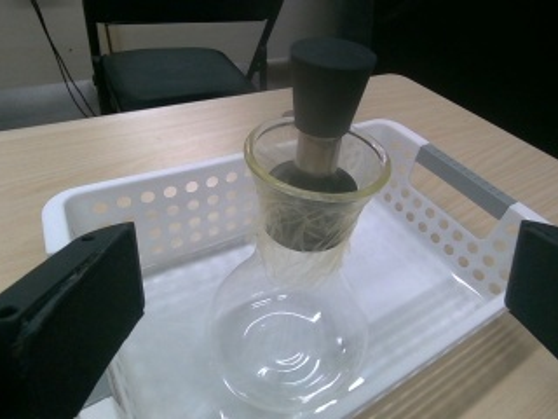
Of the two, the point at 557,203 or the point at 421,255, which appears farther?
the point at 557,203

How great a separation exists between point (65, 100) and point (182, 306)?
70.63 inches

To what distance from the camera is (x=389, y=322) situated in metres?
0.256

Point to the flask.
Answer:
[292, 322]

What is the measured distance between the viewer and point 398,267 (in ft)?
0.963

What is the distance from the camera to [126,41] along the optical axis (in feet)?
4.563

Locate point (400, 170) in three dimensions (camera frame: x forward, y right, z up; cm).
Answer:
(31.7, 10.2, 3.3)

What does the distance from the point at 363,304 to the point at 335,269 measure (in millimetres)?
115

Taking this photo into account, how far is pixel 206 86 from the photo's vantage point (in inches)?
39.83

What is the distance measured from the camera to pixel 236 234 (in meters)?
0.295

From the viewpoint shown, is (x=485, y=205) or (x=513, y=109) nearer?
(x=485, y=205)

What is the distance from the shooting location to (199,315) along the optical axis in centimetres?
24.5

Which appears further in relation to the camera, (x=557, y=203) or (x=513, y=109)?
(x=513, y=109)

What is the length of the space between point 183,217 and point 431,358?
174 mm

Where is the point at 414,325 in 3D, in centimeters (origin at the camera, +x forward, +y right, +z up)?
(25.5, 9.2, -7.9)

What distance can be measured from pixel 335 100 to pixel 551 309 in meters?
0.076

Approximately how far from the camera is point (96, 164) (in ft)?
1.176

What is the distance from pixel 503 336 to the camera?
258 mm
